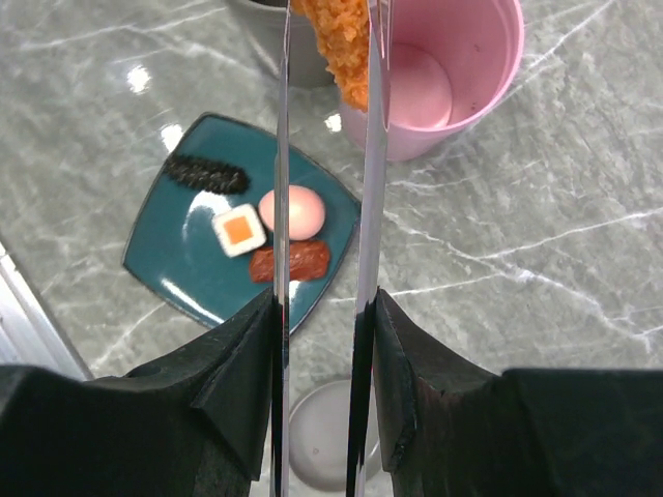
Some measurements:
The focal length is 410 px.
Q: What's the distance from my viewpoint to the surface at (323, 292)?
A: approx. 384 millimetres
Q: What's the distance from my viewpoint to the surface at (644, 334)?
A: approx. 402 millimetres
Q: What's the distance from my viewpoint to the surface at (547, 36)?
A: approx. 372 millimetres
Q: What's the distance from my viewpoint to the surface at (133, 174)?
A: approx. 395 millimetres
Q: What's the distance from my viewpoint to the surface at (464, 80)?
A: approx. 332 millimetres
